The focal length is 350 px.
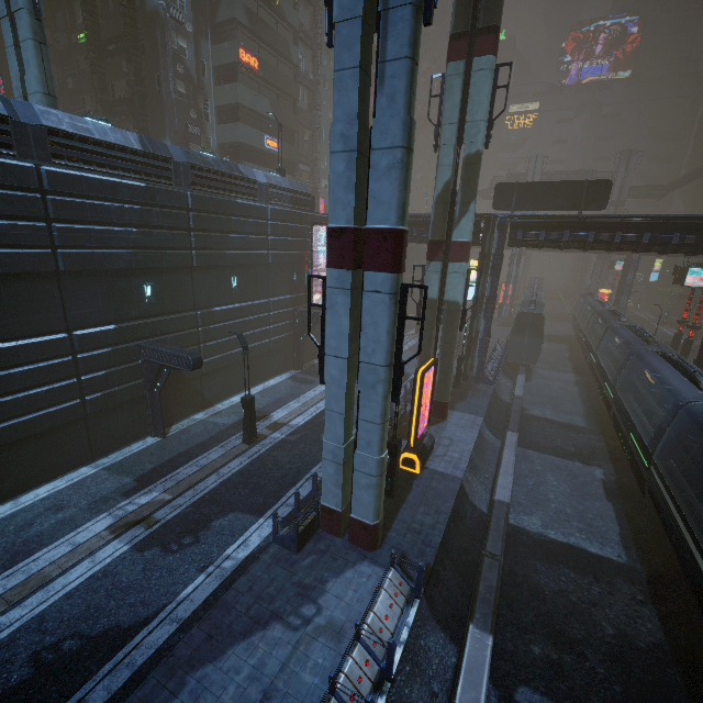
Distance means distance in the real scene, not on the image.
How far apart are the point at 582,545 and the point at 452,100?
2026 cm

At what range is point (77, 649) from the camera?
861 cm

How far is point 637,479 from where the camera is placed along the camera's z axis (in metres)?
16.0

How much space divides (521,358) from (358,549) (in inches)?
1026

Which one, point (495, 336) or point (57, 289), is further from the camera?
point (495, 336)

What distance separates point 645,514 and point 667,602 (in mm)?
4840

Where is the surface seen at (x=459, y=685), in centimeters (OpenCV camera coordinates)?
(263, 814, 855)

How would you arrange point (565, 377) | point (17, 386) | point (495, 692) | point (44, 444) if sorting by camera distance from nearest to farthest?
point (495, 692)
point (17, 386)
point (44, 444)
point (565, 377)

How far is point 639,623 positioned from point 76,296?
22.9 m

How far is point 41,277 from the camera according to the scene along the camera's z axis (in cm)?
1296

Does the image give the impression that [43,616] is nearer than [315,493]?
Yes

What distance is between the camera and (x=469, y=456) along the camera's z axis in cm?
1744

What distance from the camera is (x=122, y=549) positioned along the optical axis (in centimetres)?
1139

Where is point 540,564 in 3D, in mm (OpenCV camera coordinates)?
(6945, 7790, 12883)

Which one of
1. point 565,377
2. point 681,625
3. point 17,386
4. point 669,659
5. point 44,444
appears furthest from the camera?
point 565,377

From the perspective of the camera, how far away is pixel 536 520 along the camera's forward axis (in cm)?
1499

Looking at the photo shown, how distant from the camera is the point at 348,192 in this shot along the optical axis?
29.6 ft

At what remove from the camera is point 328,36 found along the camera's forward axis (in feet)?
28.3

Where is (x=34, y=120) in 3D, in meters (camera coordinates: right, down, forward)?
(-11.20, -8.17, 12.42)

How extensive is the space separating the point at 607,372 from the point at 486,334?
27.7 feet

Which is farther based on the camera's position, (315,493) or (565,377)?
(565,377)

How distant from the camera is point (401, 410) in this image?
779 inches

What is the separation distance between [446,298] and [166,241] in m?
14.4
